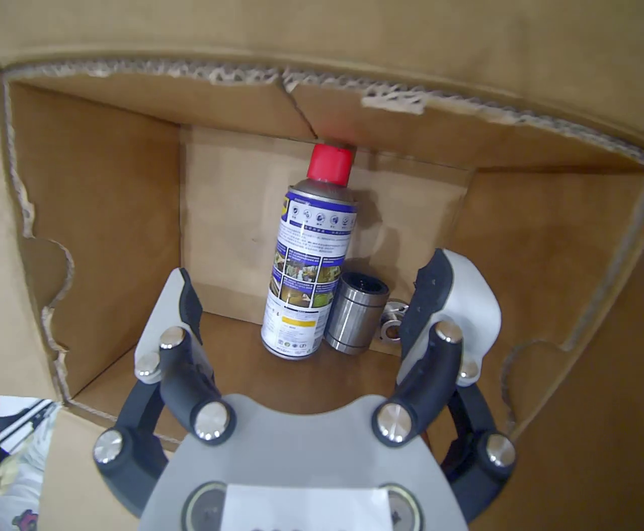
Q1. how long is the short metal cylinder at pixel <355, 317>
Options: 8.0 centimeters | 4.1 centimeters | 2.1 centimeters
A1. 8.0 centimeters

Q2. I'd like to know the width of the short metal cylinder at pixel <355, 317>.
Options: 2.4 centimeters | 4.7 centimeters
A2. 4.7 centimeters

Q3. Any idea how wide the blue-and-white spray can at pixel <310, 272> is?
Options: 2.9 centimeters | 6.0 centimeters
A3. 6.0 centimeters

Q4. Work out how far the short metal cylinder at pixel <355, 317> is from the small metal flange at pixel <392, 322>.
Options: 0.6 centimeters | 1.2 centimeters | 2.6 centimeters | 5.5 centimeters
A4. 5.5 centimeters

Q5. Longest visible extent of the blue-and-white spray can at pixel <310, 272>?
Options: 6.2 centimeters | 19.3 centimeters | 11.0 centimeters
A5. 19.3 centimeters

